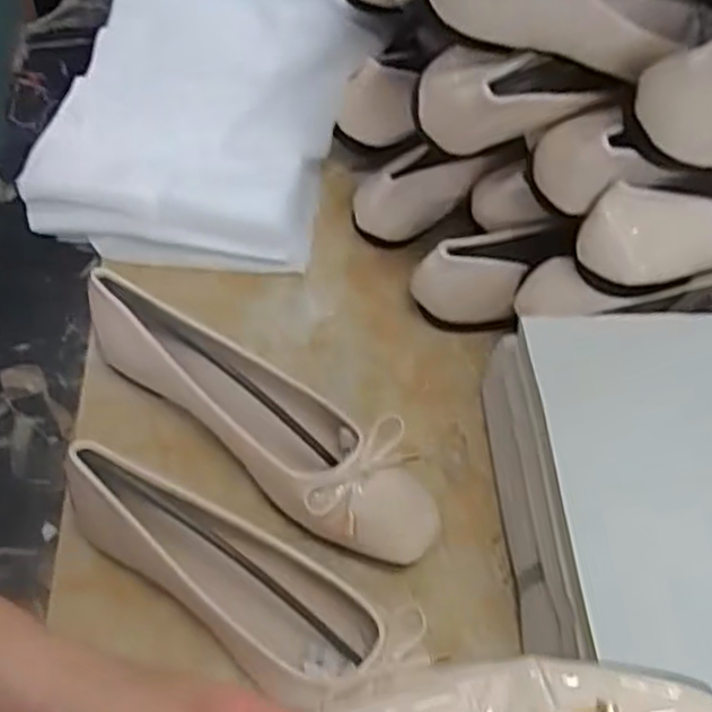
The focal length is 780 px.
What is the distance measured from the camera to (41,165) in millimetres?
549

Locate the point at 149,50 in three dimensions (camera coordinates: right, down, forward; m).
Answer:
(-0.174, -0.254, 0.655)

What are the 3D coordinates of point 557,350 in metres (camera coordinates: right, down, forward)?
(0.116, -0.002, 0.469)

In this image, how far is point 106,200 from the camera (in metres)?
0.546

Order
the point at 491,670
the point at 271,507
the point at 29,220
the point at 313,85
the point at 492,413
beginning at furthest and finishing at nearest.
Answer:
the point at 313,85
the point at 29,220
the point at 492,413
the point at 271,507
the point at 491,670

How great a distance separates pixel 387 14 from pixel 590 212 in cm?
29.2

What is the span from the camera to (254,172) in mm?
579

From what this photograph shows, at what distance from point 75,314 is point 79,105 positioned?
178mm

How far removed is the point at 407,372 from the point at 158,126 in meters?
0.270

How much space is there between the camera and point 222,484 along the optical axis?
464 millimetres

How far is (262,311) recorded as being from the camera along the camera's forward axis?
1.806ft

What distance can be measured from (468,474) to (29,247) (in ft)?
1.194

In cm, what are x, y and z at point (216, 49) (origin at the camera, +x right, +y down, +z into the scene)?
(-11.8, -25.2, 65.6)

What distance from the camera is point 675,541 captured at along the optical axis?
0.478m

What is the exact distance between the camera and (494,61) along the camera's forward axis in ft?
1.434

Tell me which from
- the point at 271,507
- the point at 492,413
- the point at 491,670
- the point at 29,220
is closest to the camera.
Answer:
the point at 491,670

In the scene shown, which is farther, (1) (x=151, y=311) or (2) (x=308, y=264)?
(2) (x=308, y=264)

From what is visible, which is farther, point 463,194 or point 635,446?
point 463,194

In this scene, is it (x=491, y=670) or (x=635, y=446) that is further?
(x=635, y=446)

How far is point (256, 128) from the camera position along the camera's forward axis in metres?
0.602

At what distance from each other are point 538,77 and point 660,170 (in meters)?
0.084

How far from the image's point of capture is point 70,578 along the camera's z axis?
0.434 metres

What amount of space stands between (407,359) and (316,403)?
0.298 ft
